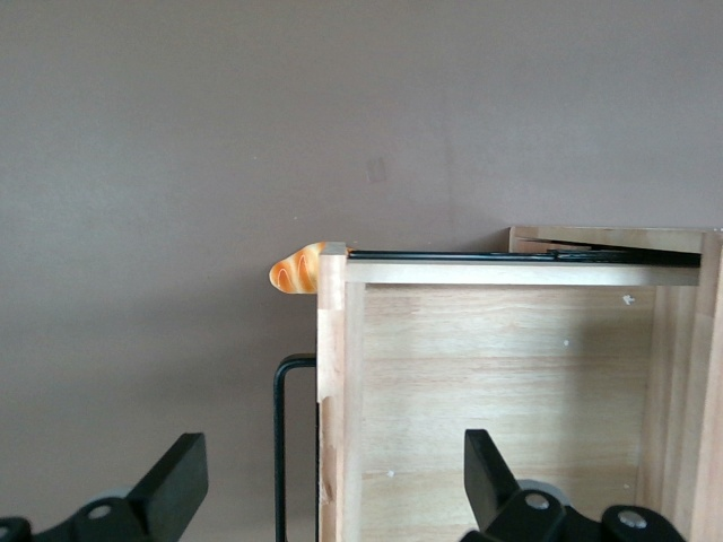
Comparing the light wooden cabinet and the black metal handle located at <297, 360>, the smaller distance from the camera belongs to the black metal handle.
